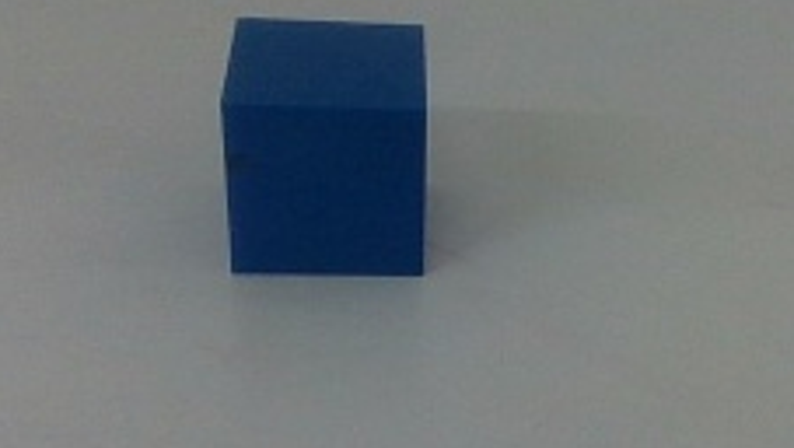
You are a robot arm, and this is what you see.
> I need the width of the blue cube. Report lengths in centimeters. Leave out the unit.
5.1
